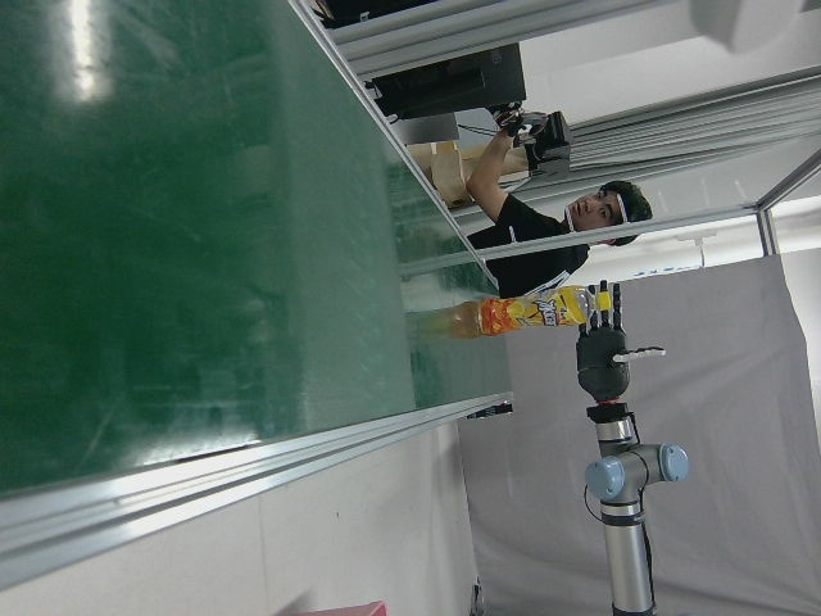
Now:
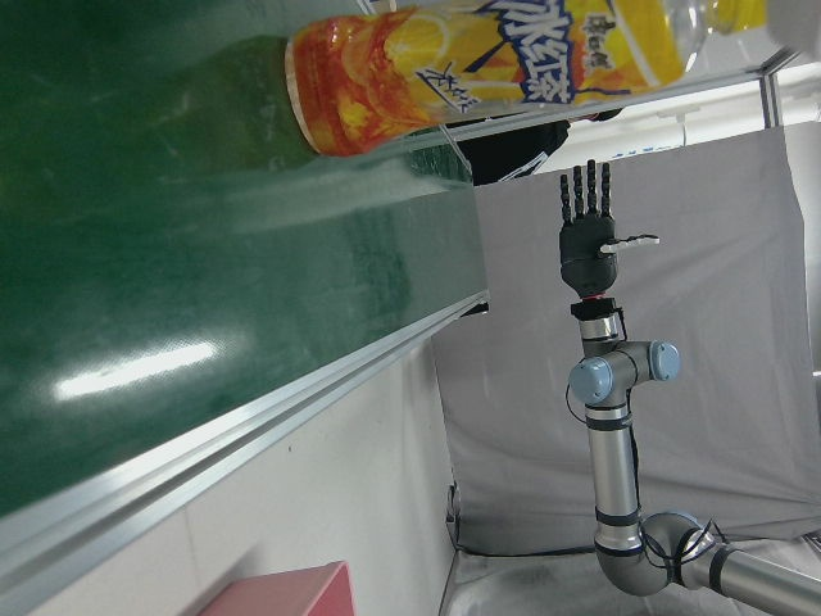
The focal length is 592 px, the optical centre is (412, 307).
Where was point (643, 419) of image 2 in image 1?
[661, 524]
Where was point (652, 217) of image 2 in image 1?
[664, 332]
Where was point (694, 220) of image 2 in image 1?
[703, 335]
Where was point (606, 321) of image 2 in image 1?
[620, 424]
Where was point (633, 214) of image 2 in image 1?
[645, 328]
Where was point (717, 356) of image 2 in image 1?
[732, 465]
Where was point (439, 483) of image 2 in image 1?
[464, 580]
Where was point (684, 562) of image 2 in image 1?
out of view
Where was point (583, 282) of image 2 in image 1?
[598, 388]
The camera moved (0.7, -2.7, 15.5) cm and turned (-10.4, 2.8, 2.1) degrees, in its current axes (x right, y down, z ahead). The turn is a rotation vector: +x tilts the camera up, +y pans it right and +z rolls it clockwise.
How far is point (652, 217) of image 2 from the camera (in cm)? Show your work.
Same point in image 1: (664, 332)
Lens distortion: small
Corrected for the turn = (664, 332) rotated by (10.4, -2.8, -2.1) degrees = (632, 216)
Parallax in x = 632 − 652 = -20 px
Pixels from centre = 632 − 412 = 220 px
Depth = (focal length × move right − pixels from centre × move ahead) ÷ parallax = (592 × 0.7 − 220 × 15.5) ÷ (-20) = (414.4 − 3410) ÷ (-20) = -2995.6 ÷ (-20) = 149.8 cm
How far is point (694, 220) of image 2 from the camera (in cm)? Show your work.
Same point in image 1: (703, 335)
Lens distortion: small
Corrected for the turn = (703, 335) rotated by (10.4, -2.8, -2.1) degrees = (669, 218)
Parallax in x = 669 − 694 = -25 px
Pixels from centre = 669 − 412 = 257 px
Depth = (focal length × move right − pixels from centre × move ahead) ÷ parallax = (592 × 0.7 − 257 × 15.5) ÷ (-25) = (414.4 − 3983.5) ÷ (-25) = -3569.1 ÷ (-25) = 142.8 cm
